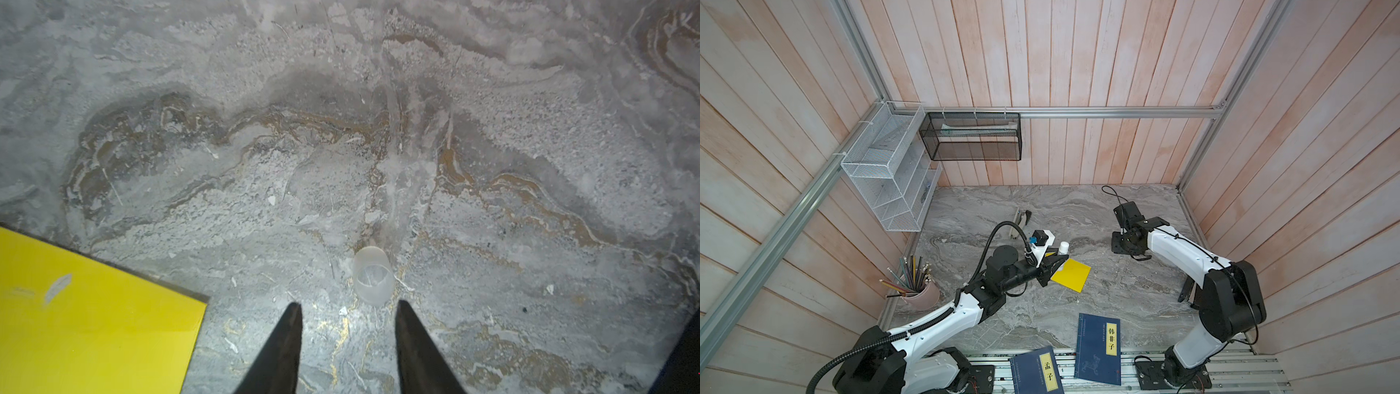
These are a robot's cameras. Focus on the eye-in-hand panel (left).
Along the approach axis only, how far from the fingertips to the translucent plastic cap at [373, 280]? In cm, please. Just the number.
6.7
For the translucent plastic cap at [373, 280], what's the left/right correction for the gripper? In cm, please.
right 2.0
